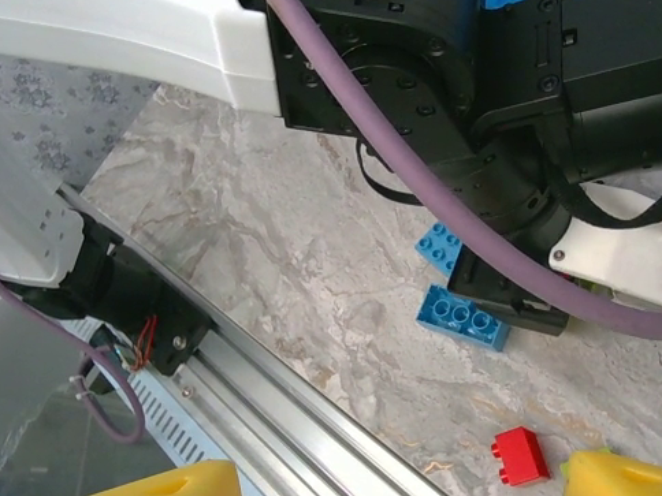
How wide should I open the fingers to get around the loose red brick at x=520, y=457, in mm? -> 24 mm
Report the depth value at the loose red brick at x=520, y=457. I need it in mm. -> 324 mm
